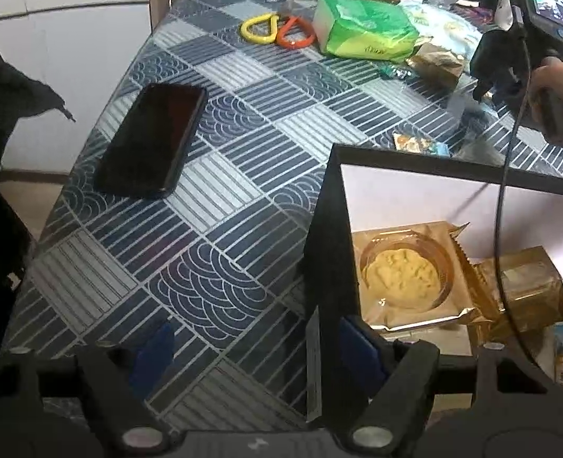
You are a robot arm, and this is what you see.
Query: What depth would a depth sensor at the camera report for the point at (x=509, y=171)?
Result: 239 millimetres.
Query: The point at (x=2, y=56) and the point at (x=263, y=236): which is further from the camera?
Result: The point at (x=2, y=56).
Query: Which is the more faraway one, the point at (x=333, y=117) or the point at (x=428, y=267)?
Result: The point at (x=333, y=117).
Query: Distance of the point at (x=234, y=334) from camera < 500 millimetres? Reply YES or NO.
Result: YES.
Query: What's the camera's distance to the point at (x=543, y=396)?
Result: 66 millimetres.
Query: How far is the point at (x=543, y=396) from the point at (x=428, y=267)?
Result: 168 millimetres.
